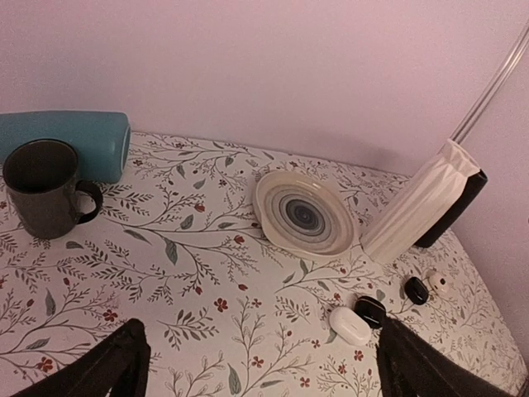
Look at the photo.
To help someone find the dark mug at (43,207), should I tell them to look left of the plain white oval pod at (348,324) in the image?
[1] no
[2] yes
[2] yes
Explaining to a person looking back at the camera: is the plain white oval pod at (348,324) on their right or left relative to the dark mug at (43,207)?
[1] left
[2] right
[1] left
